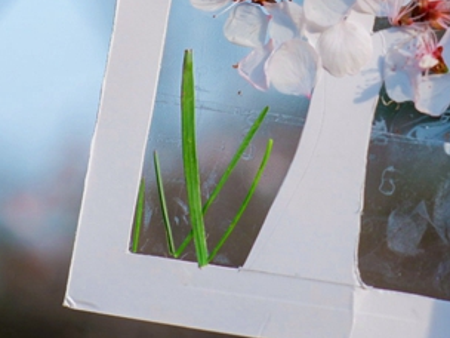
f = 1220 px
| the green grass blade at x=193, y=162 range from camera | 34 cm |
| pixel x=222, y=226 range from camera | 34 cm |
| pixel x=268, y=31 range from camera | 33 cm |
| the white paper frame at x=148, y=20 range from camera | 33 cm |
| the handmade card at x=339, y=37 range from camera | 33 cm |
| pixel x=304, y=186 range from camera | 33 cm |
